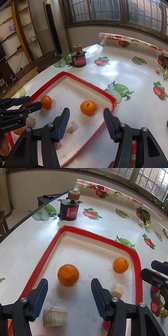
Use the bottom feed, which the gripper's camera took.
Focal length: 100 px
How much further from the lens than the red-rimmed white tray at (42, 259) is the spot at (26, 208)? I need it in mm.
1327 millimeters.

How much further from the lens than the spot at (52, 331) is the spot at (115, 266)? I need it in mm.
93 millimeters.

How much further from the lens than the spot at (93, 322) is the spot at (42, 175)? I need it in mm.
869 millimeters.

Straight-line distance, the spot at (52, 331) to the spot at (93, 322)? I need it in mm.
69 millimeters.

